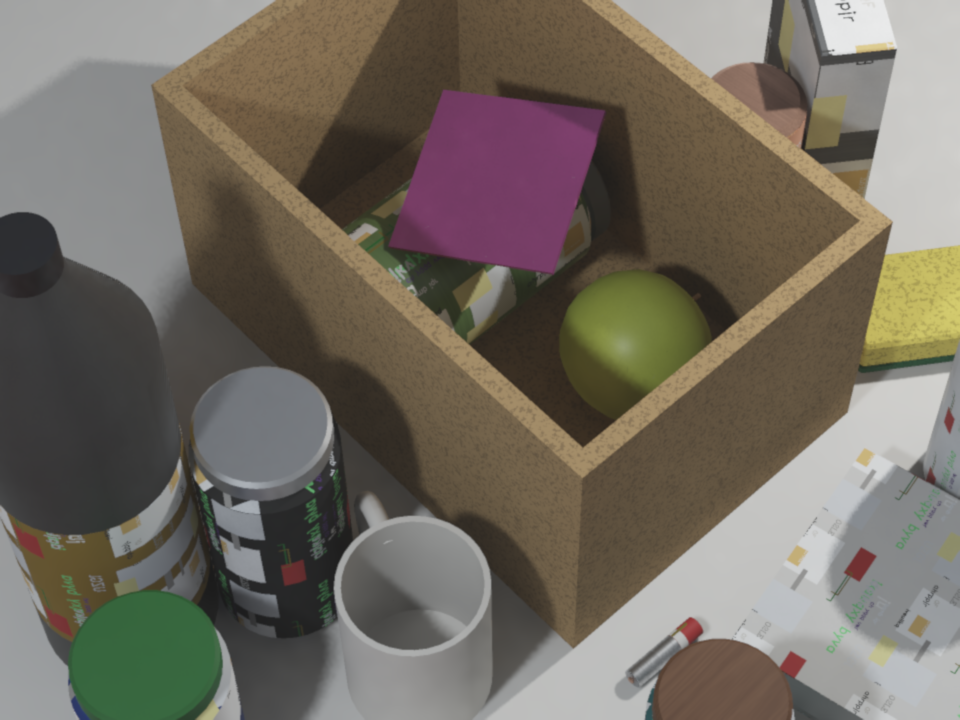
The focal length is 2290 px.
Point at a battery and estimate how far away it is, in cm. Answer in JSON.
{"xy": [663, 652], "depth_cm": 112.0}
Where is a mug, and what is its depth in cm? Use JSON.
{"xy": [414, 609], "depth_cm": 114.1}
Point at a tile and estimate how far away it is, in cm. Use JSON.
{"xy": [498, 181], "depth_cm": 114.5}
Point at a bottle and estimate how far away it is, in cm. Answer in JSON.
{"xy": [89, 440], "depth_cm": 93.5}
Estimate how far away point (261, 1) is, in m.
1.36
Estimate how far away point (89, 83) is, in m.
1.33
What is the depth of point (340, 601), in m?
1.04
